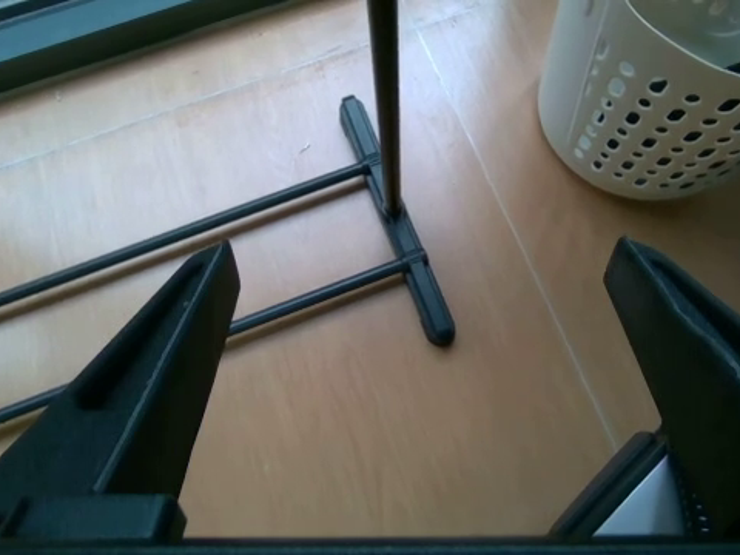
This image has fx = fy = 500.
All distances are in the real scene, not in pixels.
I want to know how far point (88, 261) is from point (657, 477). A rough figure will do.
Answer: 769 mm.
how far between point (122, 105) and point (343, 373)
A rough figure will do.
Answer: 592 mm.
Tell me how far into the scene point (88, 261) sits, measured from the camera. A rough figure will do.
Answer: 757 mm.
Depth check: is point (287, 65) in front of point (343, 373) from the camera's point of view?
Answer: No.
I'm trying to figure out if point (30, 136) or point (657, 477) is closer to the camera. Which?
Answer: Point (657, 477).
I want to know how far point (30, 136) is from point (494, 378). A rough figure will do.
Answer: 848 mm.
